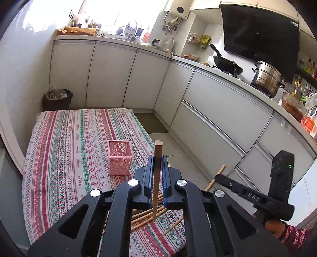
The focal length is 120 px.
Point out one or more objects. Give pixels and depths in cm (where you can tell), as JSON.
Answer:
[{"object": "steel pot", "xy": [267, 78]}, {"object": "wok", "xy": [227, 64], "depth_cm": 81.4}, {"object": "wooden chopstick", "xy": [157, 152]}, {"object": "dark bin", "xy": [57, 98]}, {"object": "pink perforated basket", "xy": [120, 157], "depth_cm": 32.6}, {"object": "patterned tablecloth", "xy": [65, 150], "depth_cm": 36.0}]

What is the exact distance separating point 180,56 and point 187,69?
23.72 inches

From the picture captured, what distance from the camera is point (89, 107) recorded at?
1065 millimetres

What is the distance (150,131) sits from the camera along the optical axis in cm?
123.3

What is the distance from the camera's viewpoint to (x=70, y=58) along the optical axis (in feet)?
2.25

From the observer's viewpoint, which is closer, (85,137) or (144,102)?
(85,137)

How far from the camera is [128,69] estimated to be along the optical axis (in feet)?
3.40

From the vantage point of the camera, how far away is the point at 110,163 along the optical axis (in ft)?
1.09

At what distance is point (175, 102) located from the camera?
1.15 meters

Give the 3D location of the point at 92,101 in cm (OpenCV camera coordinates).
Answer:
(-63.9, -27.1, 105.1)

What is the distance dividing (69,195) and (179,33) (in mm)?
2008

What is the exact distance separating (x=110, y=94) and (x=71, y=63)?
1.692 feet

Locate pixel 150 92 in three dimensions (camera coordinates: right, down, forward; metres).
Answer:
(-0.084, -0.414, 1.316)

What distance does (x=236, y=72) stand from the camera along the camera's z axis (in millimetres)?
702

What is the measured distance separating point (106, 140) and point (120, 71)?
2.587 ft

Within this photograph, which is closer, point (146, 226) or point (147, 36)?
point (146, 226)

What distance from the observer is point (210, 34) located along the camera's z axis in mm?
1203
